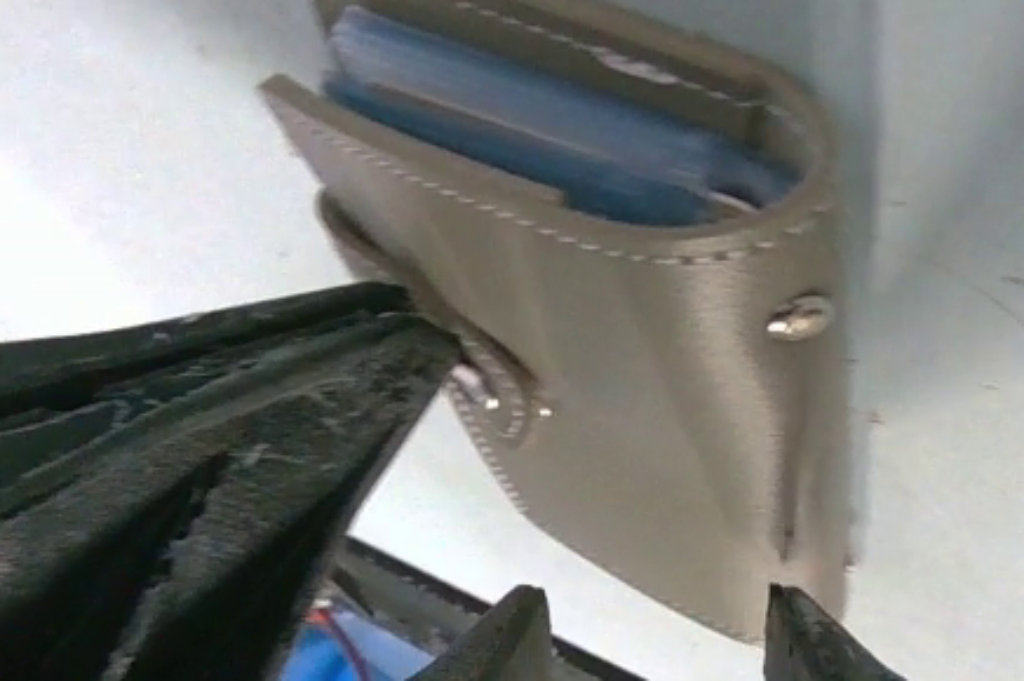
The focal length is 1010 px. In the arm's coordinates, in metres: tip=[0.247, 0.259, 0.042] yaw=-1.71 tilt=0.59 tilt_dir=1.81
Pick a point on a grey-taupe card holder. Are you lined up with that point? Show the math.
Grey-taupe card holder: at (649, 388)
Going straight down, the gripper lands at: (705, 532)
Offset right in the image ~ -0.009 m
Offset up in the image ~ 0.036 m
Image right, in the arm's axes = (cos(yaw), sin(yaw)) = (cos(-1.71), sin(-1.71)) = (-0.139, -0.990)
Image up, in the arm's axes = (-sin(yaw), cos(yaw)) = (0.990, -0.139)
Move = offset right * image right + offset up * image up = -0.009 * (-0.139, -0.990) + 0.036 * (0.990, -0.139) = (0.037, 0.004) m
Target = tip + move = (0.247, 0.259) + (0.037, 0.004) = (0.284, 0.263) m
Length of the move = sqrt(0.037**2 + 0.004**2) = 0.037 m
Lined up (within 0.02 m)? 0.037 >= 0.02, so no
